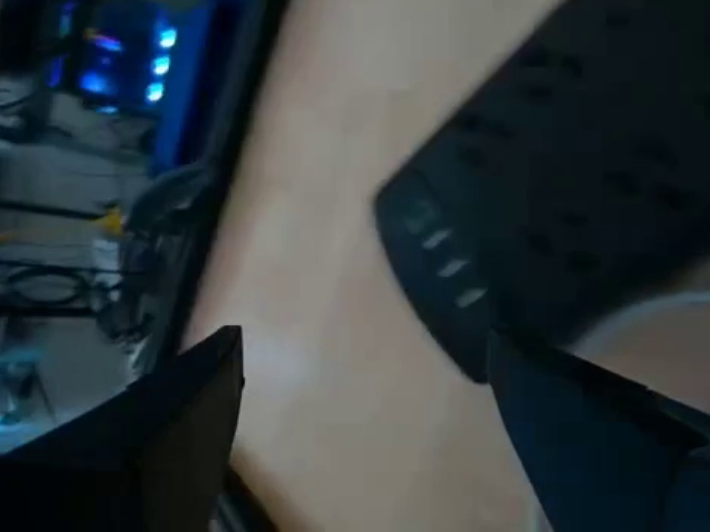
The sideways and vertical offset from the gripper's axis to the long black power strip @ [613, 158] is 3.6 inches right and 1.2 inches up.
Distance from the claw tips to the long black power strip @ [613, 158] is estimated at 4.8 inches.
